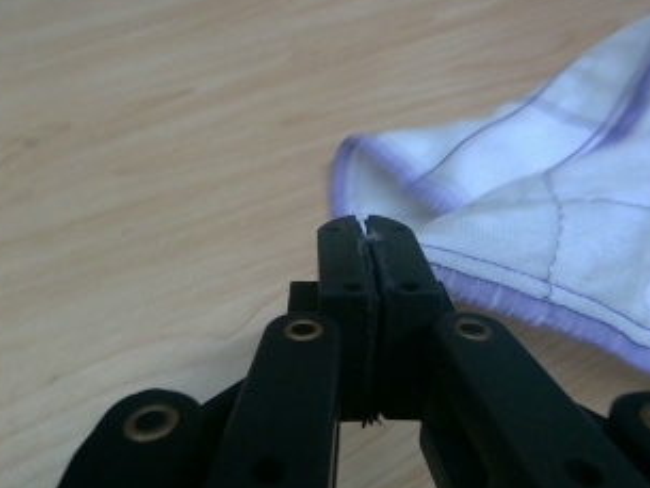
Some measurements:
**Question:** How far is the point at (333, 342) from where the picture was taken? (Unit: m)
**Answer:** The point at (333, 342) sits about 0.071 m away.

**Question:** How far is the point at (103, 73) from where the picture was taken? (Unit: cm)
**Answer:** Depth: 28.6 cm.

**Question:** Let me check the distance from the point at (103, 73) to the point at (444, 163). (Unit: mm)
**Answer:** Just about 216 mm.

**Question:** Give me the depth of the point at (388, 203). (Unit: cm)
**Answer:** Close to 22.1 cm.

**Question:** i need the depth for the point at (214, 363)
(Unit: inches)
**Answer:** About 6.9 in.

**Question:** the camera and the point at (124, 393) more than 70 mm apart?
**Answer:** Yes

